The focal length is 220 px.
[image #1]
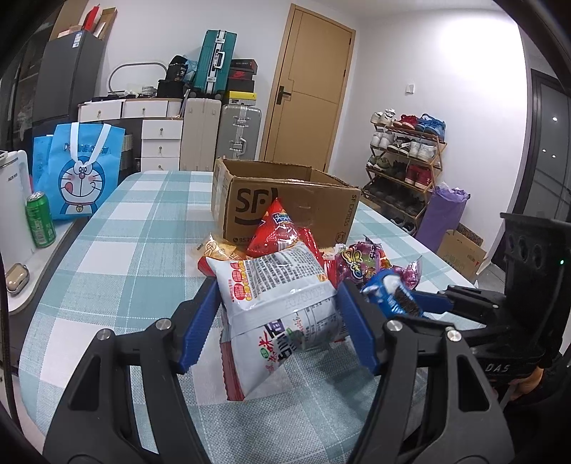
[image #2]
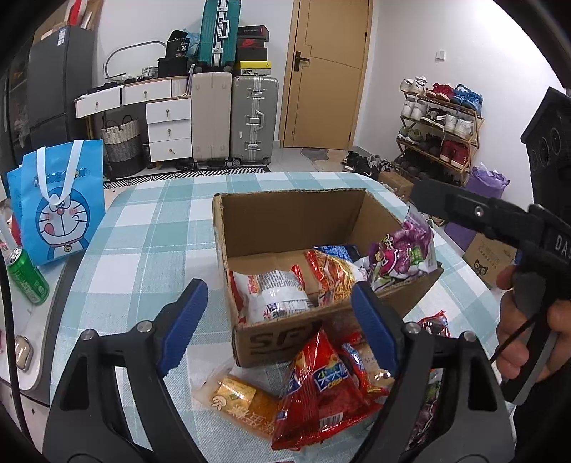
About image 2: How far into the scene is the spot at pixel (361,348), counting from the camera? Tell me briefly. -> The camera is 22.8 centimeters from the spot at pixel (361,348).
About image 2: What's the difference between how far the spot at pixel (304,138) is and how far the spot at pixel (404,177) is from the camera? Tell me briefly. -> By about 87.9 centimeters.
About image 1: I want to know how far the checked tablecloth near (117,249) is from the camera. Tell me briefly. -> 32.3 centimeters from the camera.
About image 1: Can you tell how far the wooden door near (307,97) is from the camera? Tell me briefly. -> It's 295.2 centimeters away.
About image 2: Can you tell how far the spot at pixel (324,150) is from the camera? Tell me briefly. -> Depth: 314.1 centimeters.
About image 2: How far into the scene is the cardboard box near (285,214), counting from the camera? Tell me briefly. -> Roughly 35.4 centimeters from the viewpoint.
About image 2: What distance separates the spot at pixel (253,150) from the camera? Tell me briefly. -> I'd estimate 226.7 centimeters.
